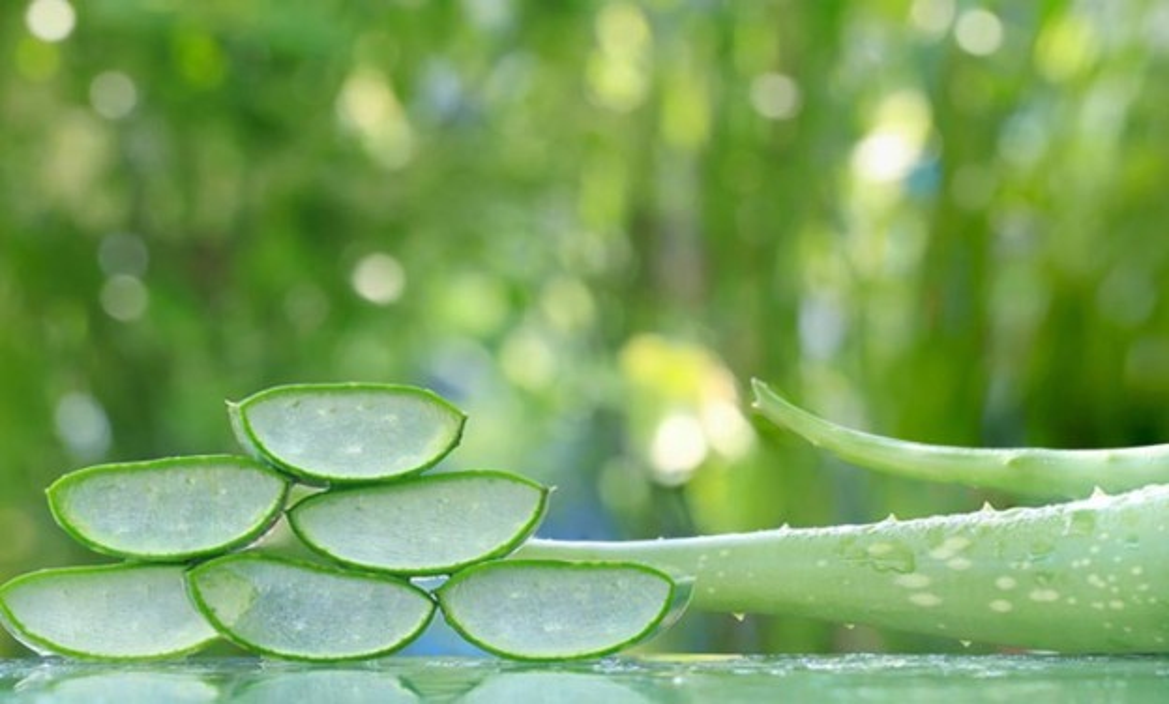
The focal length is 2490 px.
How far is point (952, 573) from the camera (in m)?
0.53
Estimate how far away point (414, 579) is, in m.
0.54
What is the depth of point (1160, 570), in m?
0.52
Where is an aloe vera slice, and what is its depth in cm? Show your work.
Position in the image: (422, 521)
Edges: (296, 532), (544, 510)
Size in pixels = √((544 − 296)² + (532 − 510)²) = 249 px
Actual size ≈ 5.3 cm
Depth = focal length × actual size / size in pixels = 2490 × 5.3 / 249 = 53.0 cm
